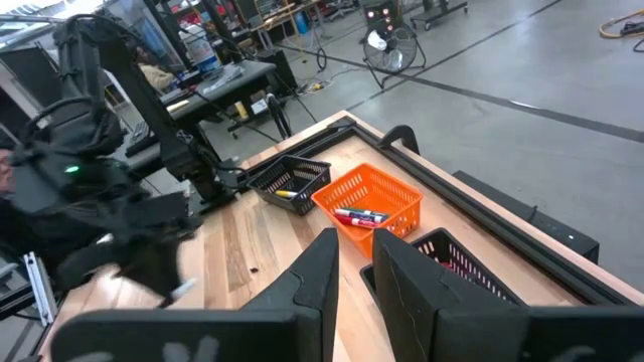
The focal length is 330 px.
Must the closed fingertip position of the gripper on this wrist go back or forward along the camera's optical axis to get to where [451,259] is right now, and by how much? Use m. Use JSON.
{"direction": "forward", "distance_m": 0.268}

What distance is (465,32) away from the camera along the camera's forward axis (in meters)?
3.794

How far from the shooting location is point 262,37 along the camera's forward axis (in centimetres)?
519.1

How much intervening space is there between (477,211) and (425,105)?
2481 mm

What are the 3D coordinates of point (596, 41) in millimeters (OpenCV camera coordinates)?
(2145, -1104, 2531)

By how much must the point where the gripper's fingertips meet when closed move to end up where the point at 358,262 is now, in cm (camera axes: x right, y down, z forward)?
(4.0, 9.4, 34.8)

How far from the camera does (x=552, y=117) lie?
1983mm

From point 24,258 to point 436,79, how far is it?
3128mm

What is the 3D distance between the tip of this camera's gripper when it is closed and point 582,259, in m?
0.350

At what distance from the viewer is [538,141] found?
1.853 meters

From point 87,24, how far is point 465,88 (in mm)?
2735

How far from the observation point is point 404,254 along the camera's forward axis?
0.273 ft

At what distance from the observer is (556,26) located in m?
3.014

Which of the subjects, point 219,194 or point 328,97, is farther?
point 328,97

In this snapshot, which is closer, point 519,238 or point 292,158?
point 519,238

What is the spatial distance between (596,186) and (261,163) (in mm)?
1544

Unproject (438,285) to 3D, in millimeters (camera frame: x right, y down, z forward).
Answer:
(24, 21, 67)

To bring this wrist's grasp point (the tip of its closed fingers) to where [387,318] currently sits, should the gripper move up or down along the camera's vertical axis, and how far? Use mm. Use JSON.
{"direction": "down", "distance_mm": 19}

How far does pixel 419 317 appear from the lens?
68 mm

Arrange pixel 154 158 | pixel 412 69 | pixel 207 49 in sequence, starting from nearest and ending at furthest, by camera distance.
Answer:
pixel 154 158 < pixel 207 49 < pixel 412 69

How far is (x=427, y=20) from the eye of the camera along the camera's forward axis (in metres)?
4.328

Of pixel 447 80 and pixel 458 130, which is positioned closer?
pixel 458 130

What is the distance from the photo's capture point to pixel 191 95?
123.2 centimetres

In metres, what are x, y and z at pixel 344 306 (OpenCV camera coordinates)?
(0.028, 0.155, 0.409)

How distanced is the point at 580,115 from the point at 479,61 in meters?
1.330

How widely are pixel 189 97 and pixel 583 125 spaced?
2.060 meters

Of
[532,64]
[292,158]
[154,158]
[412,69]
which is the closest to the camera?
[292,158]
